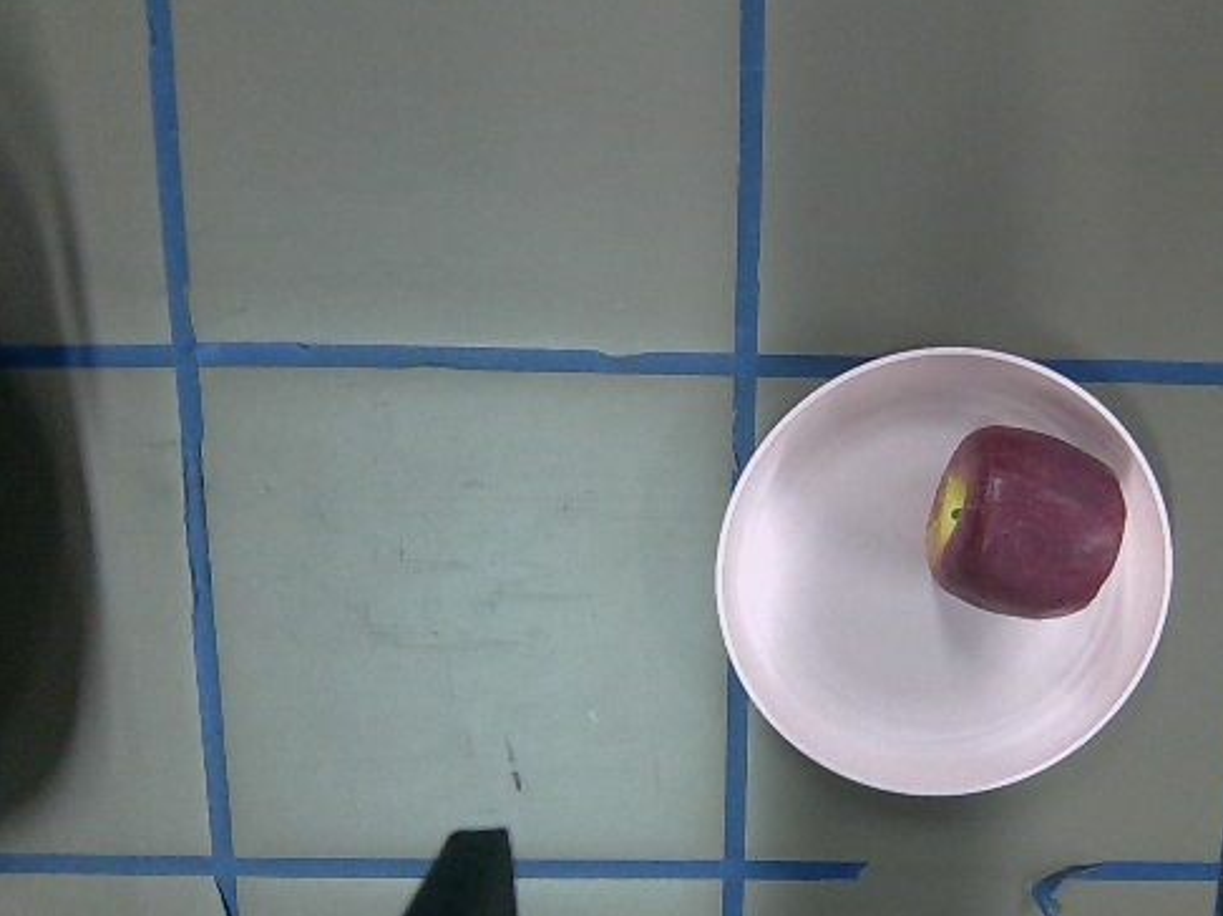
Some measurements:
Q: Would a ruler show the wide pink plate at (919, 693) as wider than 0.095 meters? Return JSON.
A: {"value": true}
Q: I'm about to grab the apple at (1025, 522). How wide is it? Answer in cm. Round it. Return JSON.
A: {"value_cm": 8}
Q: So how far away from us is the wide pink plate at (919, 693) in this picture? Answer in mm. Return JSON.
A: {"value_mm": 538}
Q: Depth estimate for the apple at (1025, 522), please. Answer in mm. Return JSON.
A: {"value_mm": 447}
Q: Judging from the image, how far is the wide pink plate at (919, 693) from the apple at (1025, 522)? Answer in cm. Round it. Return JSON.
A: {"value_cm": 12}
